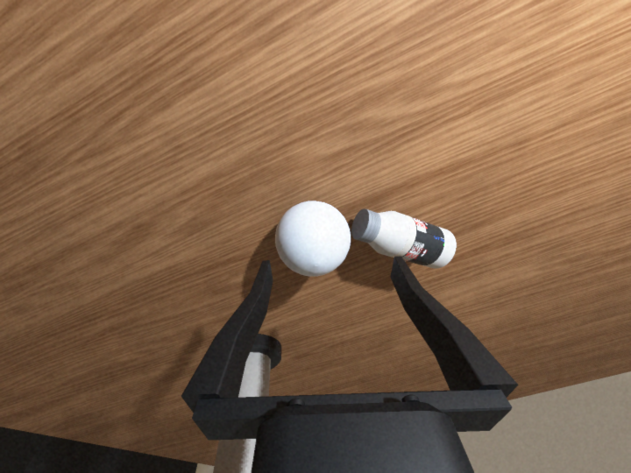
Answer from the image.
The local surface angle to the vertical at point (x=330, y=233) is 42 degrees.
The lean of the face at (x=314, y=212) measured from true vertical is 13 degrees.
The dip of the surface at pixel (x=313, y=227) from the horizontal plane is 52 degrees.
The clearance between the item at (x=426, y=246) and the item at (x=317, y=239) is 0.008 metres.
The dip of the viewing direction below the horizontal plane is 53 degrees.
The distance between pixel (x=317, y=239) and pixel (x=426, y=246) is 0.110 metres.
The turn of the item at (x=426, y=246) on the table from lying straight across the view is 23 degrees.
